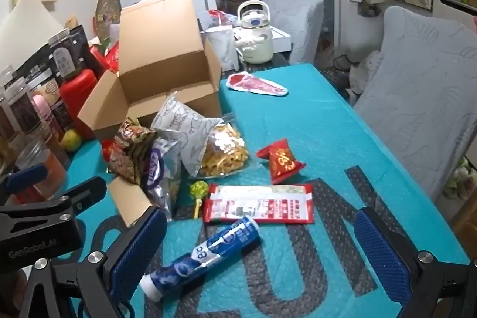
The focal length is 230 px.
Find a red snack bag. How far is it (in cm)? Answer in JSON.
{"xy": [284, 164], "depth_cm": 30.2}
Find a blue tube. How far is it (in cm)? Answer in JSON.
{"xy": [237, 236], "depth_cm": 22.7}
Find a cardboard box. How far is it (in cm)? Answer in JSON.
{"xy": [163, 54], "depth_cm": 50.0}
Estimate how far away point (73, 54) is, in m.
0.35
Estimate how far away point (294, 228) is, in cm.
25.3
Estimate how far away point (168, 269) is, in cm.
19.4
